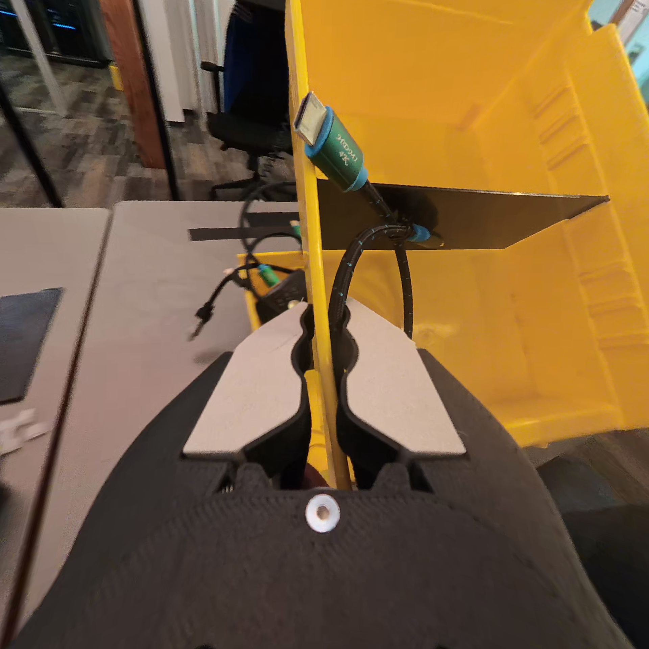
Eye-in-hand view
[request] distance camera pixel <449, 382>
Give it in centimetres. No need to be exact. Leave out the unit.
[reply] 8
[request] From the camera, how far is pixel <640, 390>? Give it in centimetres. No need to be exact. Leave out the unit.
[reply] 17
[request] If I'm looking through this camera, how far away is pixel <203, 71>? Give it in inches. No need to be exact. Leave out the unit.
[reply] 129
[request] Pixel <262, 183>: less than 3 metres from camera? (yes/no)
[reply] Yes
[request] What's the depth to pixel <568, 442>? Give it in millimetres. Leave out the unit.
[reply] 374
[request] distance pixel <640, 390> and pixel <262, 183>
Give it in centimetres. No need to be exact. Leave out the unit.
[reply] 226
